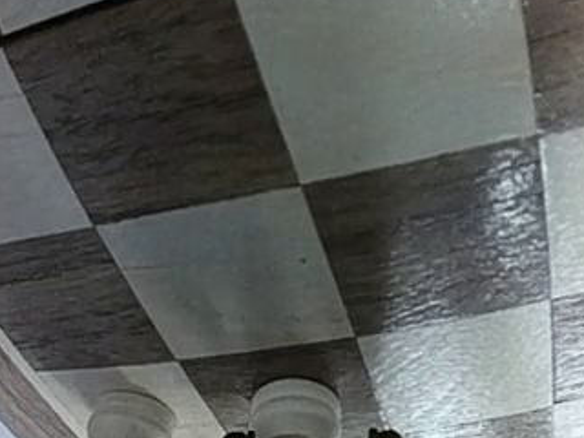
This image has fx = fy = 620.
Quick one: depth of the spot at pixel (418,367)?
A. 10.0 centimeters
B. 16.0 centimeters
A. 10.0 centimeters
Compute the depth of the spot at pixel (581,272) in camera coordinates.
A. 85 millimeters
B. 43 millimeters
A. 85 millimeters
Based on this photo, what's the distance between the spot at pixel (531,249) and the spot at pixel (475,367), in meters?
0.026 meters
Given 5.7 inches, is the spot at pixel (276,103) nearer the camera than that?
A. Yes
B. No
A. Yes
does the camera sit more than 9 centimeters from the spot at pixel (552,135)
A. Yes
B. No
B. No
